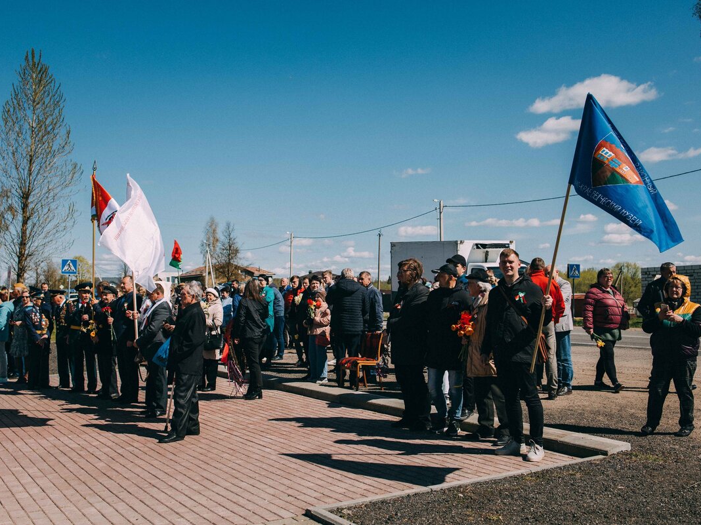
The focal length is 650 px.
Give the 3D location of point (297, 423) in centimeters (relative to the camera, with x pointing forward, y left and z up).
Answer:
(848, 70, -210)

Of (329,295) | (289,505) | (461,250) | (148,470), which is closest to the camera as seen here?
(289,505)

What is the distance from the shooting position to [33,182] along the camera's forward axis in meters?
25.2

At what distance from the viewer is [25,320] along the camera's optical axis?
12208 mm

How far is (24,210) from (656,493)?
2551 centimetres

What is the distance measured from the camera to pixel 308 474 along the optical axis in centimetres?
606

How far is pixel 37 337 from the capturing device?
39.1ft

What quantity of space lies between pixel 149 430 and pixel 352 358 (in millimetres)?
3653

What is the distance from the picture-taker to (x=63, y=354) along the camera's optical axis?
12200mm

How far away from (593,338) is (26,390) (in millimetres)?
10068

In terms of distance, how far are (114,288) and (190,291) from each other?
4270mm

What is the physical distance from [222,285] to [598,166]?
11.2 meters

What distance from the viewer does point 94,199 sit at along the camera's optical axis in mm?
10446

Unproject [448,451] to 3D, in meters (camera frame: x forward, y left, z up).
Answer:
(6.87, -1.03, -1.99)

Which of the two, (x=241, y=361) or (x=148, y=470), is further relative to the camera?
(x=241, y=361)

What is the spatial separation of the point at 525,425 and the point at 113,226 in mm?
5985

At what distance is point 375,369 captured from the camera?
1154 centimetres

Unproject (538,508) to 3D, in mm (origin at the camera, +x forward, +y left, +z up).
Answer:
(4910, -1406, -1842)

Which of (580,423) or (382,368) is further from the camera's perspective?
(382,368)

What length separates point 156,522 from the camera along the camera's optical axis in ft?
15.7

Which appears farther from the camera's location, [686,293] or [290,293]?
[290,293]

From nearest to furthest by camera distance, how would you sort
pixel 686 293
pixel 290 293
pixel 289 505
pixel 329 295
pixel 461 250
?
1. pixel 289 505
2. pixel 686 293
3. pixel 329 295
4. pixel 290 293
5. pixel 461 250

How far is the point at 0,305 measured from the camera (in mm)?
13109
